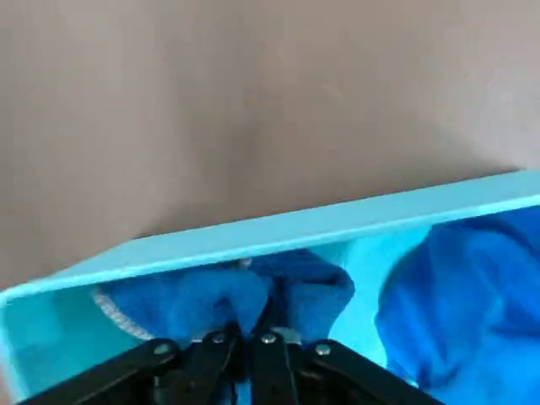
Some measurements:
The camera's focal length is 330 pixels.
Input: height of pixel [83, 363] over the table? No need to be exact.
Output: 8 cm
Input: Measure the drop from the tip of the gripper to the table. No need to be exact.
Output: 9 cm
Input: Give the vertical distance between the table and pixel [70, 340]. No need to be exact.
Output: 8 cm
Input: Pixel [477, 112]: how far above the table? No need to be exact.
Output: 0 cm
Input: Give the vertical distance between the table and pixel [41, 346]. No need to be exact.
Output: 10 cm
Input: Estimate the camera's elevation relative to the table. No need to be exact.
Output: 23 cm
